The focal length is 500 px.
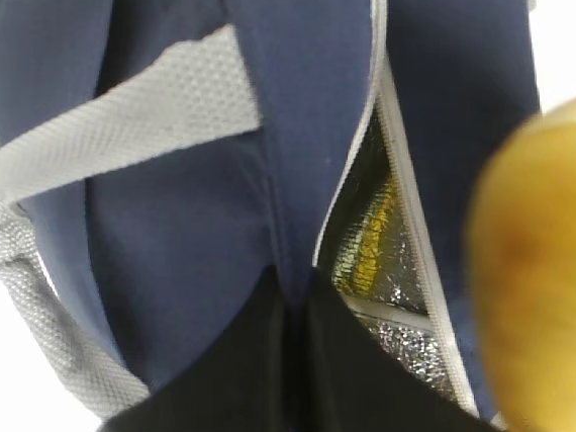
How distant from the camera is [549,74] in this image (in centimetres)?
42.7

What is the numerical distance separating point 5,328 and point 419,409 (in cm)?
28.7

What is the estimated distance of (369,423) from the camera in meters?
0.061

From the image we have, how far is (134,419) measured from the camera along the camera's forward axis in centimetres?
6.1

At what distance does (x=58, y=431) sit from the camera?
1.021ft

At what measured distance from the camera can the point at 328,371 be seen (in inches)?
3.00

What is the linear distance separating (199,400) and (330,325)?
3.2 cm

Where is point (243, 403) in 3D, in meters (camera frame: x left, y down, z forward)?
(0.006, 0.024, 0.066)

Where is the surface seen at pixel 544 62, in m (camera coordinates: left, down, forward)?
(-0.218, -0.131, 0.422)

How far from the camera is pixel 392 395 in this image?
2.74 inches

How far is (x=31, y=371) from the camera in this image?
0.298m

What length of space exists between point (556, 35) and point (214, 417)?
1.526ft

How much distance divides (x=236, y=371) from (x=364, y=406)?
20mm

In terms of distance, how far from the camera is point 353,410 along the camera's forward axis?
6.5 centimetres

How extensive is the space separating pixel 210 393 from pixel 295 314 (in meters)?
0.034

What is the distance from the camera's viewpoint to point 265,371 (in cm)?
7.6

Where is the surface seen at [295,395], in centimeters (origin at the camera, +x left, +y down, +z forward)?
(-0.2, 3.8, 10.7)

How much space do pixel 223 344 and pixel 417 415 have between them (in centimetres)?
3.4
